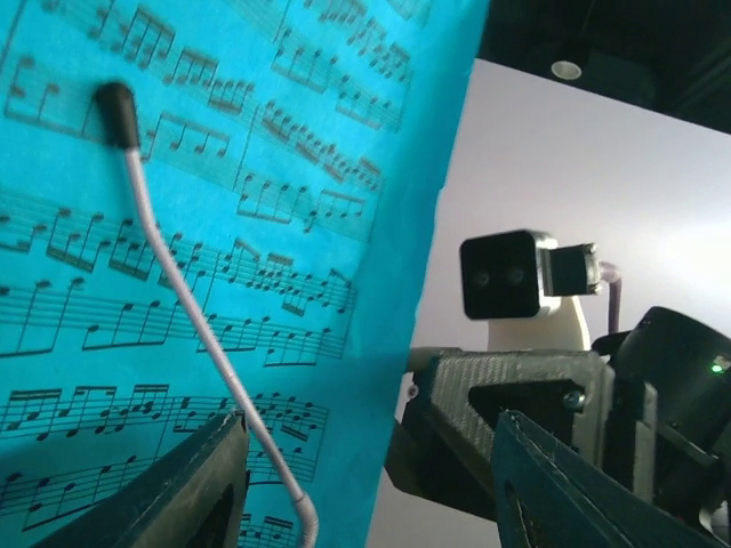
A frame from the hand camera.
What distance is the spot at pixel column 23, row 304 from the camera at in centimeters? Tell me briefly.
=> 8.3 centimetres or so.
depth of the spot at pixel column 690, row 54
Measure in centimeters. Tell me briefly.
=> Maybe 209.6 centimetres.
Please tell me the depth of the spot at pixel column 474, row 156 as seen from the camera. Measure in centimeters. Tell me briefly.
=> 57.1 centimetres.
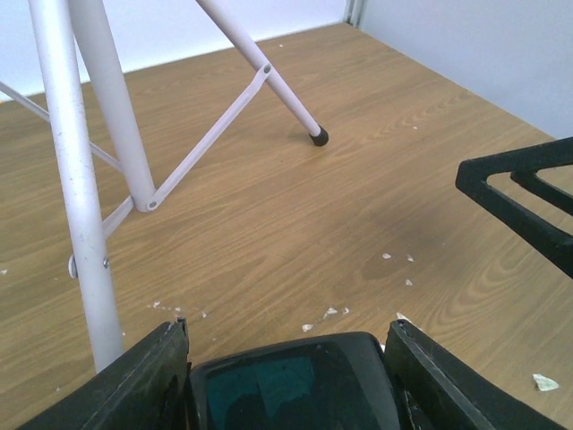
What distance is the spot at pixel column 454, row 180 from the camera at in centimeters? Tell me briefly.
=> 40.4 centimetres or so.
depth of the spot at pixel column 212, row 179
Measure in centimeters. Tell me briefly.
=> Maybe 37.3 centimetres.
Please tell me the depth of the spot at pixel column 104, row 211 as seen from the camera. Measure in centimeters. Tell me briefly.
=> 33.4 centimetres.
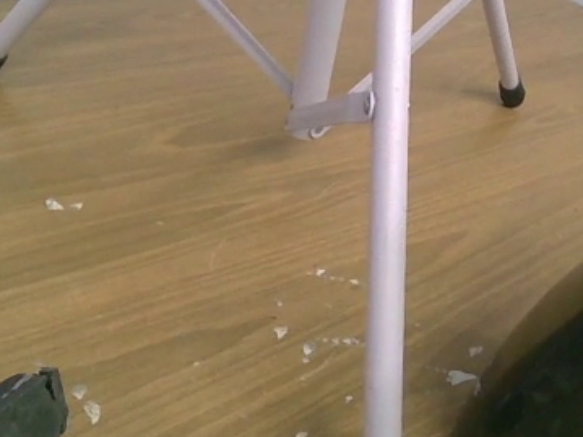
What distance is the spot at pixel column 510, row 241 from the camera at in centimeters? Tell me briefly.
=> 36.5 centimetres or so.
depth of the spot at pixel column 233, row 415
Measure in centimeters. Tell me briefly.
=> Maybe 26.1 centimetres.
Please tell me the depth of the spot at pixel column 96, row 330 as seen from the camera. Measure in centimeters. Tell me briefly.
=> 28.4 centimetres.
